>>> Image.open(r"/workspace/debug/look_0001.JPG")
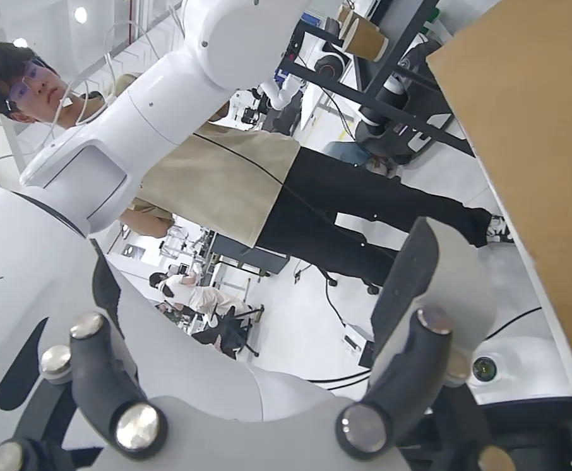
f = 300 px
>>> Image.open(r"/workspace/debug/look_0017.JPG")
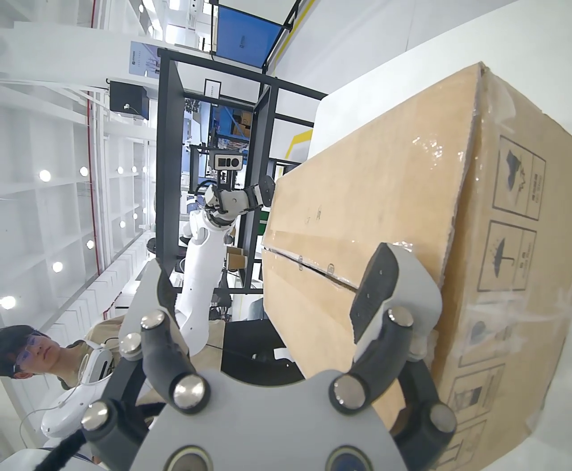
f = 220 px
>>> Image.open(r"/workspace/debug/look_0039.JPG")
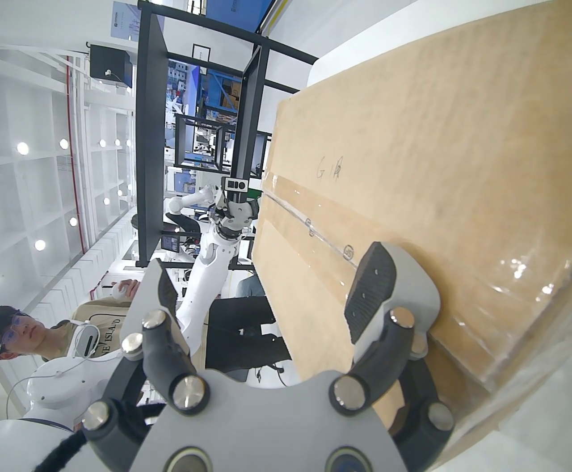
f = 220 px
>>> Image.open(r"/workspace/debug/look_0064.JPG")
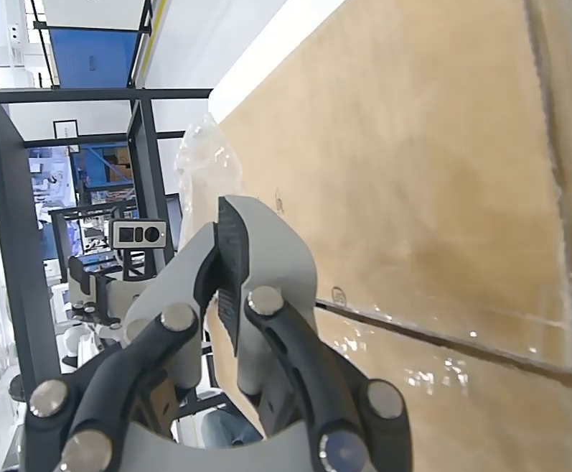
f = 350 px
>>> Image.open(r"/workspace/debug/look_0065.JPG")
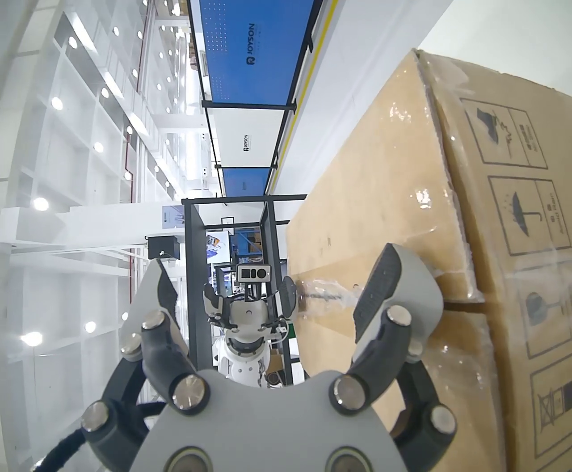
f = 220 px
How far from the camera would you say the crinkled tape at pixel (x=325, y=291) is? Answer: Around 22.3 centimeters.
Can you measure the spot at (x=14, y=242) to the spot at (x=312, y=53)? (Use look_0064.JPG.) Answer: My estimate is 74.5 centimeters.
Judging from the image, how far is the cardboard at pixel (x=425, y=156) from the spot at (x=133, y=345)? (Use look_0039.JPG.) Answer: It's about 13.7 centimeters.
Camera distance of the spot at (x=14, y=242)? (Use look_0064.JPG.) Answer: Around 62.7 centimeters.
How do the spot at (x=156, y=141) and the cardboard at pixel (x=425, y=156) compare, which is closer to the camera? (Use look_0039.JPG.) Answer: That would be the cardboard at pixel (x=425, y=156).
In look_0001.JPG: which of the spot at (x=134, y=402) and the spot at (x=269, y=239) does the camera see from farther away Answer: Looks like the spot at (x=269, y=239).
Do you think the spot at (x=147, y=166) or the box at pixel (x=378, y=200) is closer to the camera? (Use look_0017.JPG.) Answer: The box at pixel (x=378, y=200) is nearer the lens.
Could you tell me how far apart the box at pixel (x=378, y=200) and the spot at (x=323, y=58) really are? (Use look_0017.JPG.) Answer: It's about 247.2 centimeters.
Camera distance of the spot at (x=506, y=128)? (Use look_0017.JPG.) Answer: It's 8.1 centimeters away.
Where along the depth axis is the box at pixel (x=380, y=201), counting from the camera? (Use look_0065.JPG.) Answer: Close to 12.9 centimeters.
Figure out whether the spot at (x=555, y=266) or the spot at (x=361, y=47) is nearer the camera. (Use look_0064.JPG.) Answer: Going with the spot at (x=555, y=266).
